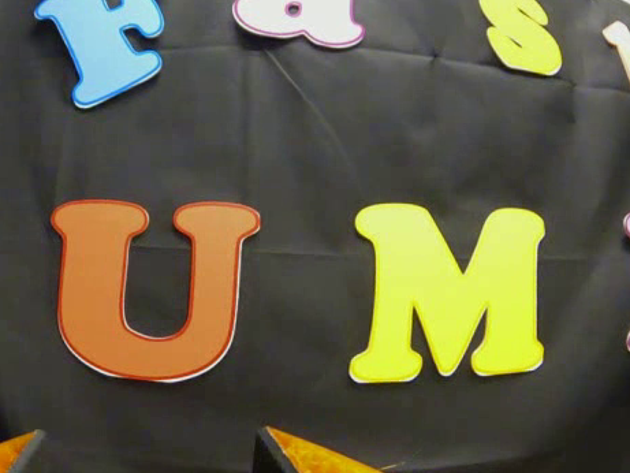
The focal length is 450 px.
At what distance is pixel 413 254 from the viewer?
59.8 cm

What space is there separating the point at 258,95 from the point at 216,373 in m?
0.45

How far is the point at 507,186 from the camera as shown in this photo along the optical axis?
63.7 centimetres

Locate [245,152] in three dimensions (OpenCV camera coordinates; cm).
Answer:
(-9.3, -13.2, 59.2)

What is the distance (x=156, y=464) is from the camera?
19.52 inches

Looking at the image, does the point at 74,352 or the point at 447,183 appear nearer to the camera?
the point at 74,352

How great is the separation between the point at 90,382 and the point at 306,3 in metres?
0.75

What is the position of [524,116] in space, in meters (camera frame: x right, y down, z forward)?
(0.374, -0.220, 0.662)

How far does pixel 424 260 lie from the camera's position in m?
0.60

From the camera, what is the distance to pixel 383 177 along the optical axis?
612 mm

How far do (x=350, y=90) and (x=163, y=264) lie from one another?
0.40 metres

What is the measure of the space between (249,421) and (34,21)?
2.727 ft

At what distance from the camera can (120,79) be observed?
0.58m

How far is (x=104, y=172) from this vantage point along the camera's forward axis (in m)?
0.56

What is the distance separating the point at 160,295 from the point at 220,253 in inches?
4.02

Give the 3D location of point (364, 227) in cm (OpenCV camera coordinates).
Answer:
(6.8, -1.3, 59.4)

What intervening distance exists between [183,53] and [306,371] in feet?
1.82

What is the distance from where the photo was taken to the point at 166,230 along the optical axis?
556 millimetres

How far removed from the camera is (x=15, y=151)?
0.54 m
